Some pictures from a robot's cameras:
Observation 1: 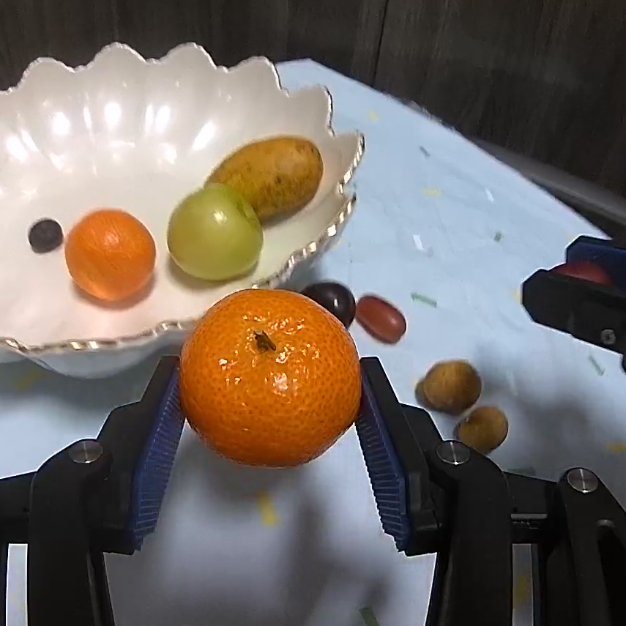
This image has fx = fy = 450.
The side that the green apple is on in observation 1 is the left.
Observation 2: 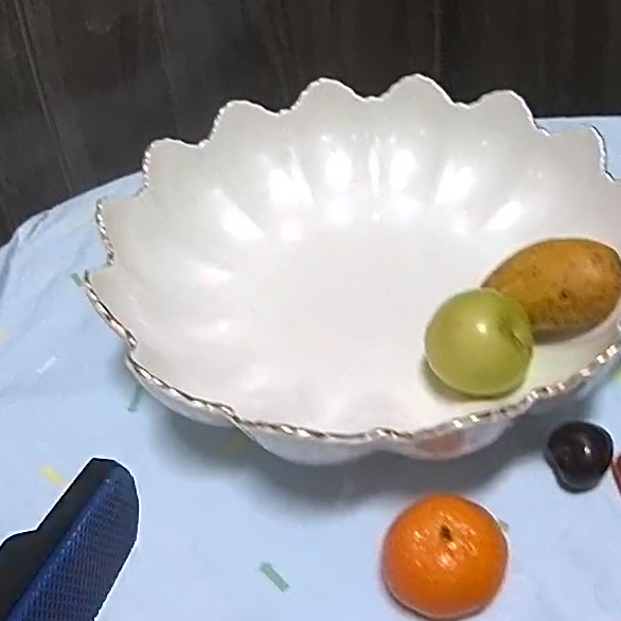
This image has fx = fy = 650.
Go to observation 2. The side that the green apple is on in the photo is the right.
